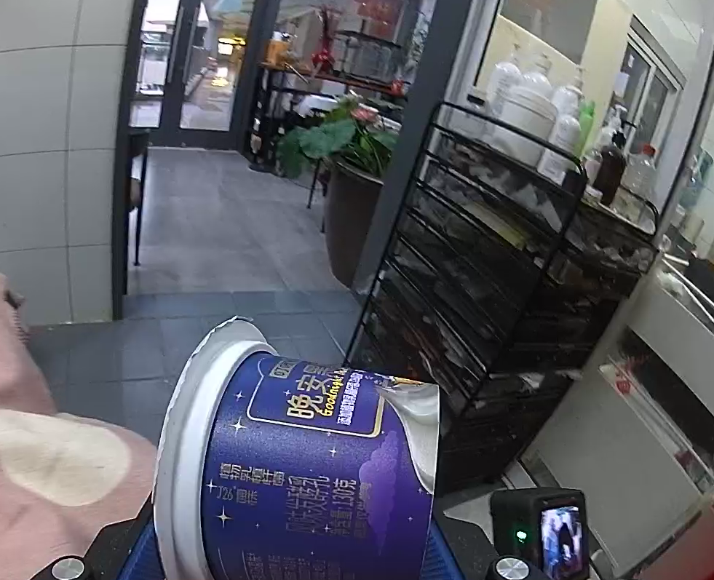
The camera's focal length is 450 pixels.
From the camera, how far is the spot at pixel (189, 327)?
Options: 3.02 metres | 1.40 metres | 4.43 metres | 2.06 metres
1.40 metres

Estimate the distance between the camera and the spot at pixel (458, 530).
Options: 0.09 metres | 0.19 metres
0.09 metres

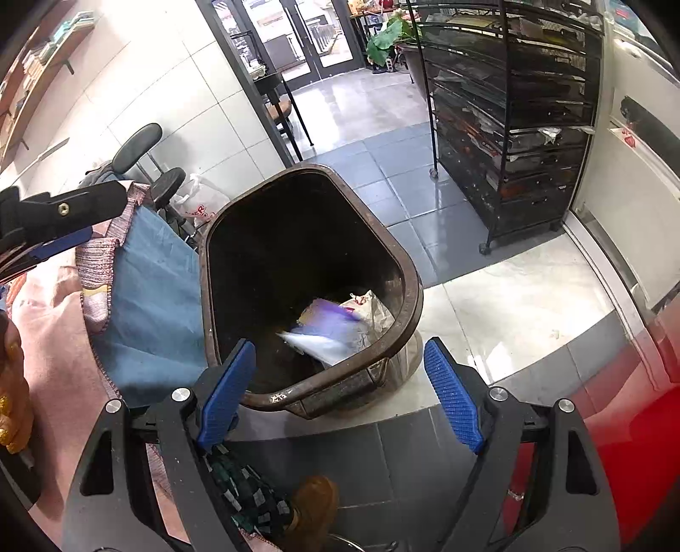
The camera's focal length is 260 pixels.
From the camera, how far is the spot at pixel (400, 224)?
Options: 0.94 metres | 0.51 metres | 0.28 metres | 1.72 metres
0.94 metres

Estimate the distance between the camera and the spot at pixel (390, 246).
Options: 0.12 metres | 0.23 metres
0.23 metres

